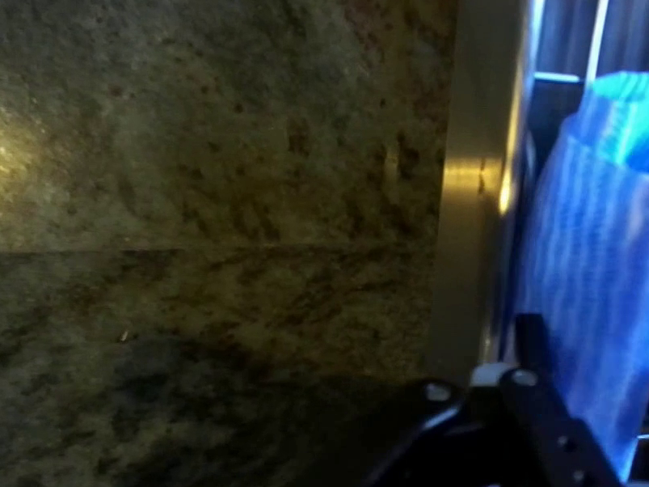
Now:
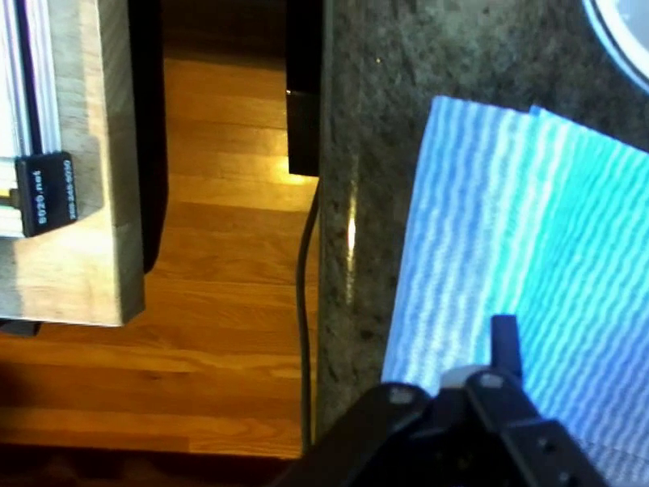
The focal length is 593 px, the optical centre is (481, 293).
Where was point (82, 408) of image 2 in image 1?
out of view
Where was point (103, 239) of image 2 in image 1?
out of view
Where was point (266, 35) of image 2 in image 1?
out of view
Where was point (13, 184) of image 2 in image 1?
out of view
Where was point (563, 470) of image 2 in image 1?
on the gripper
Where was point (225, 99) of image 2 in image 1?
out of view
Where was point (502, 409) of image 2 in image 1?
on the gripper
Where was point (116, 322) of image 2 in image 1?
out of view
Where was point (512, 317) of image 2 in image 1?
moved
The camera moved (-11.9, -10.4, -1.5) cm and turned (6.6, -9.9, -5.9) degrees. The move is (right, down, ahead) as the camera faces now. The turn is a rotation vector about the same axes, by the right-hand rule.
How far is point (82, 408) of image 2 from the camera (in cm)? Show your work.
Same point in image 1: out of view, so can't triangulate
Depth ≈ 127.5 cm
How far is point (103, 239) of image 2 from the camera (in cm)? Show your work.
Same point in image 1: out of view, so can't triangulate
Depth ≈ 32.3 cm
